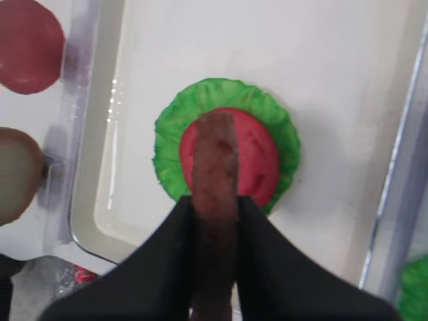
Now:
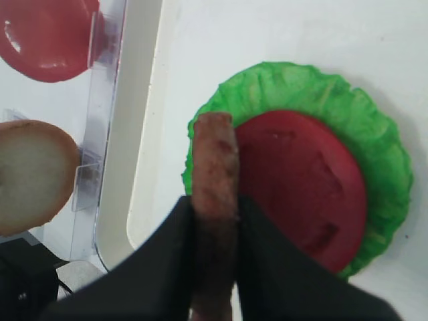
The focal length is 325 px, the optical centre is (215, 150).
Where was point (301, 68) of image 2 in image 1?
[233, 81]
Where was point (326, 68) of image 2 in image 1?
[246, 81]
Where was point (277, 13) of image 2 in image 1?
[212, 46]
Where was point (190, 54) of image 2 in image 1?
[147, 72]
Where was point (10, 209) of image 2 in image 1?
out of view
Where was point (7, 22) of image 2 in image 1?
out of view
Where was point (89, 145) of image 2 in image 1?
[51, 149]
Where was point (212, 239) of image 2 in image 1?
moved
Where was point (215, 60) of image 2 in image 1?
[168, 76]
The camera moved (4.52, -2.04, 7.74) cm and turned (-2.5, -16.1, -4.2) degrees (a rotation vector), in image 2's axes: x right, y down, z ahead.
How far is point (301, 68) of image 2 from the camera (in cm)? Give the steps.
In image 1: (233, 81)
Lens distortion: small
Without the rotation = (233, 81) rotated by (2.5, 16.1, 4.2) degrees = (335, 66)
Shift in x = 335 - 301 = 34 px
Pixels from centre = 335 - 215 = 120 px
Depth = (focal length * move right - pixels from centre * move ahead) / shift = (325 * 4.52 - 120 * 7.74) / 34 = (1469 - 928.8) / 34 = 540.2 / 34 = 15.9 cm
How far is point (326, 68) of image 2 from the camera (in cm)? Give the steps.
In image 1: (246, 81)
Lens distortion: small
Without the rotation = (246, 81) rotated by (2.5, 16.1, 4.2) degrees = (350, 67)
Shift in x = 350 - 326 = 24 px
Pixels from centre = 350 - 215 = 135 px
Depth = (focal length * move right - pixels from centre * move ahead) / shift = (325 * 4.52 - 135 * 7.74) / 24 = (1469 - 1044.9) / 24 = 424.1 / 24 = 17.7 cm
